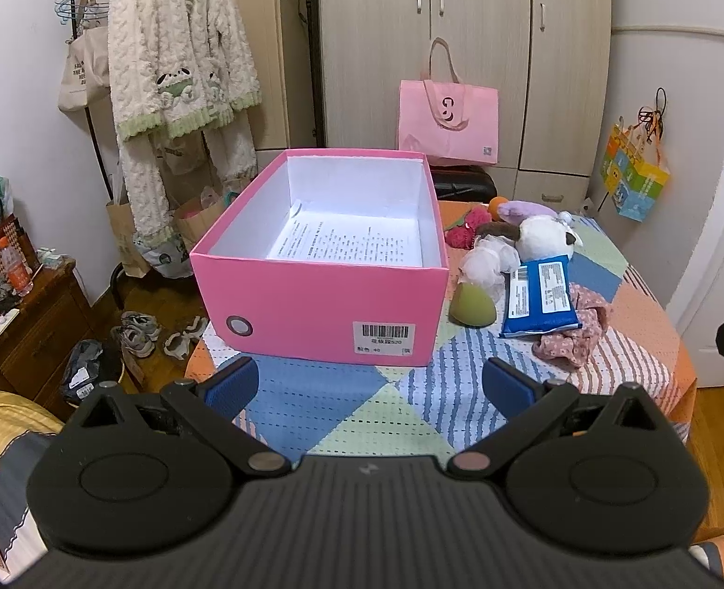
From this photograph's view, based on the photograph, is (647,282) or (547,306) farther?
(647,282)

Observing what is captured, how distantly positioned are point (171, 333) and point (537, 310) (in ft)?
4.191

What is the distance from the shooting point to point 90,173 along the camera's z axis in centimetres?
104.1

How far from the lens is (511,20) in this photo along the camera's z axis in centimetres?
79.2

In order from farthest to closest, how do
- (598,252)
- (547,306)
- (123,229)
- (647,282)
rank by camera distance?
(123,229)
(647,282)
(598,252)
(547,306)

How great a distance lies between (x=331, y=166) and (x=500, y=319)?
0.311 metres

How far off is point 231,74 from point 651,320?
123.3cm

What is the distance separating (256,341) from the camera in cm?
30.9

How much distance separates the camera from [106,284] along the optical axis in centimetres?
124.1

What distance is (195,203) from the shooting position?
3.771 feet

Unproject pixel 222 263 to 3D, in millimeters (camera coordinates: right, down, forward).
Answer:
(-110, -24, 258)

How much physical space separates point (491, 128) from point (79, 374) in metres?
1.385

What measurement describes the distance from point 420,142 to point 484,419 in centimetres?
88.9

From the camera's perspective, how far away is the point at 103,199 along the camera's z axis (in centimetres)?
114.4

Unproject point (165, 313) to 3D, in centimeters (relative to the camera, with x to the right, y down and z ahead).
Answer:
(-82.0, 8.5, 129.7)

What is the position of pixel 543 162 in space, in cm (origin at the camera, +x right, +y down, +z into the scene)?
(67.6, -48.4, 111.2)

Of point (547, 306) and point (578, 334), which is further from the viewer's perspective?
point (547, 306)

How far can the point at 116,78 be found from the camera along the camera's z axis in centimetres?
57.0

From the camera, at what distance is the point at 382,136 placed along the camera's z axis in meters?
1.090

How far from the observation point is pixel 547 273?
1.190 feet

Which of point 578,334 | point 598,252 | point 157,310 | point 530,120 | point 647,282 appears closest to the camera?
point 578,334

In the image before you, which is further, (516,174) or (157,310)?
(157,310)

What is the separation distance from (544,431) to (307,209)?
19.84 inches
